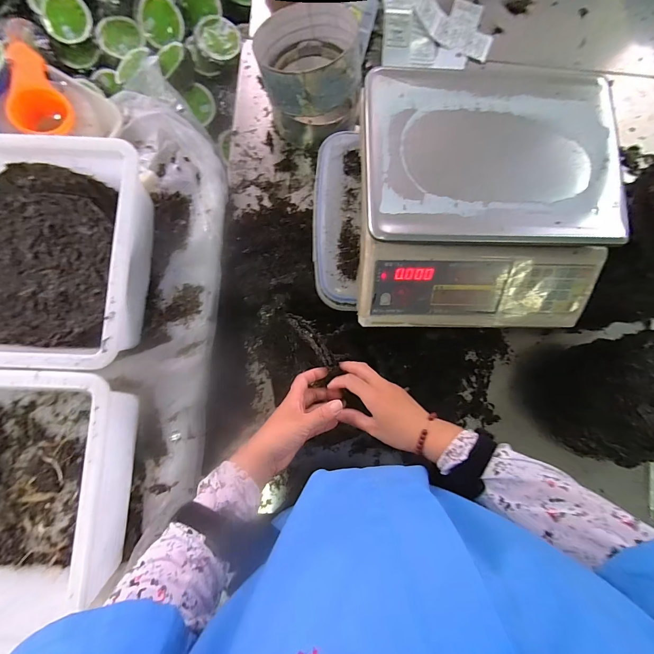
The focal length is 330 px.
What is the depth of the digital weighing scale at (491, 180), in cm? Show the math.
Edge pixels: (361, 206), (627, 208)
Real size ≈ 36.5 cm
Size in pixels = √((627 - 361)² + (208 - 206)²) = 266 px
Distance from the camera = focal length × real size / size in pixels = 330 × 36.5 / 266 = 45.3 cm
